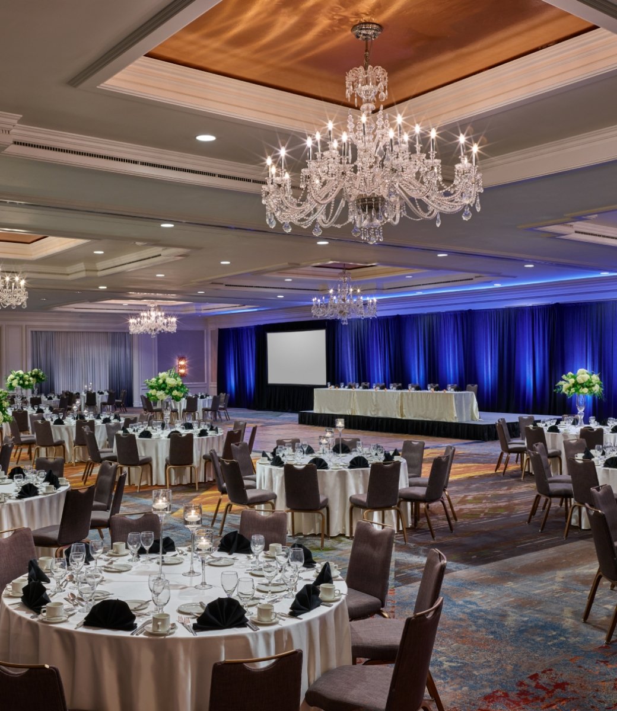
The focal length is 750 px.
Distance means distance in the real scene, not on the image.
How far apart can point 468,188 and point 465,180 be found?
0.17 feet

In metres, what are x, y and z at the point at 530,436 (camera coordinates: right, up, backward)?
(2.91, -1.07, -9.84)

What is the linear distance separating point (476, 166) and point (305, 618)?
114 inches

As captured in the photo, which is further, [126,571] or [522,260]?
[522,260]

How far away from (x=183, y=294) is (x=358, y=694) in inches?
579

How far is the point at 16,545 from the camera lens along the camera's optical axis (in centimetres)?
416

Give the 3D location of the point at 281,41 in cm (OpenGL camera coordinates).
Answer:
(-16, 186, -446)

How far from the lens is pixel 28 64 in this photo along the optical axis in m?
4.07

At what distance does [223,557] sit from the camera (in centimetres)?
403

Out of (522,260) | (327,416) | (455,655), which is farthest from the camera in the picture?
(327,416)

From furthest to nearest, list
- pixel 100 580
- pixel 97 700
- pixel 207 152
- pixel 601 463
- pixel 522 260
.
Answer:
pixel 522 260 → pixel 601 463 → pixel 207 152 → pixel 100 580 → pixel 97 700

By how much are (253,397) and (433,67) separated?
69.7 feet

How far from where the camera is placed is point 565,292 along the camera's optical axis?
16.6 m

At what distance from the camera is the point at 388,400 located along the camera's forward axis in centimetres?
1786

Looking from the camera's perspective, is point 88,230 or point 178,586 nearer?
point 178,586

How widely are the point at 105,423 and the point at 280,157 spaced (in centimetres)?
821

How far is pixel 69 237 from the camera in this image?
902 cm

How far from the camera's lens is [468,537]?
7387 mm

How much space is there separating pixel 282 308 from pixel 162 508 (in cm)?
1874

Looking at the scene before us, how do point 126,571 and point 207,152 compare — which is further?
point 207,152

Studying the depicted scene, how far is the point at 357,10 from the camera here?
412cm

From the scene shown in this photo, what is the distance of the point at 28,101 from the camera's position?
15.2 ft

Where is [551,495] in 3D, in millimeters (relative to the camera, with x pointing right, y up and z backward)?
(2407, -1390, -7445)
